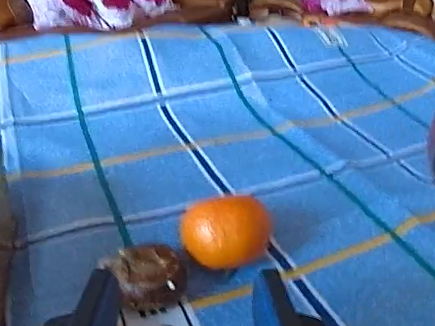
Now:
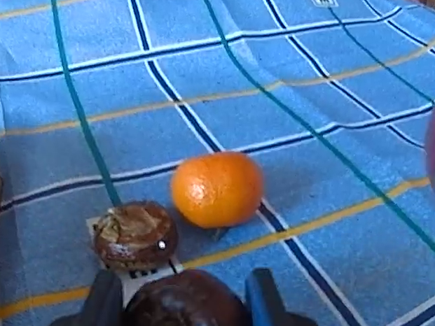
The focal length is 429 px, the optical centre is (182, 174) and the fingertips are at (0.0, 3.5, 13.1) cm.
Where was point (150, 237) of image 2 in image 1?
[159, 277]
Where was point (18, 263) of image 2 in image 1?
[31, 301]
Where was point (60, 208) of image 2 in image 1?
[74, 249]
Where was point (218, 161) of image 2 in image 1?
[226, 203]
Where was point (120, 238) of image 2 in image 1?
[130, 278]
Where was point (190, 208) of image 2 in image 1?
[198, 249]
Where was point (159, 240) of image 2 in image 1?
[168, 280]
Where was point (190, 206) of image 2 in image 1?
[198, 247]
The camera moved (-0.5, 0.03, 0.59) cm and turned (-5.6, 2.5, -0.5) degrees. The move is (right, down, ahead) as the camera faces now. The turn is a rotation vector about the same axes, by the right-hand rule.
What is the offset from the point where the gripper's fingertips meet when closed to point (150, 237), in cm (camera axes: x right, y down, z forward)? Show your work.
Same point in image 1: (159, 277)
Lens distortion: small
With the camera's turn undone = (159, 277) rotated by (5.6, -2.5, 0.5) degrees = (140, 234)
Shift in x = 140 − 150 = -10 px
Pixels from centre = 140 − 182 = -42 px
Depth = (focal length × move right − pixels from centre × move ahead) / shift = (429 × (-0.5) − (-42) × 0.59) / (-10) = (-214.5 − (-24.78)) / (-10) = -189.72 / (-10) = 19.0 cm
Right of the camera = (x − centre x) × depth / focal length = (150 − 182) × 19.0 / 429 = -1.4 cm
Down from the camera = (y − centre y) × depth / focal length = (237 − 174) × 19.0 / 429 = 2.8 cm
Offset = (right, down, depth) − fingertips = (-1.4, 2.8, 19.0) − (0.0, 3.5, 13.1) = (-1.4, -0.7, 5.9) cm
Is that point where the fingertips would close? no
